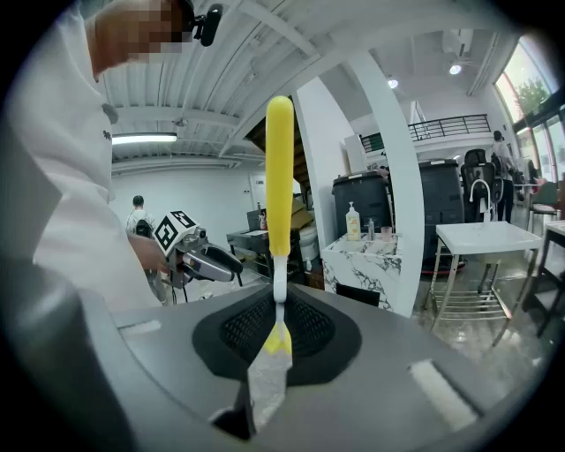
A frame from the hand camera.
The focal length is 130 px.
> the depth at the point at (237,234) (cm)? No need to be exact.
Maybe 177 centimeters.
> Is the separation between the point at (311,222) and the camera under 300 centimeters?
yes
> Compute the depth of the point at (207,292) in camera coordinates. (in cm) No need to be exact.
Depth: 184 centimeters.
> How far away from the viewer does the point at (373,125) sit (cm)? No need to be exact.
Around 396 centimeters.
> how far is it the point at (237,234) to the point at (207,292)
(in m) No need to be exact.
Roughly 1.15 meters.
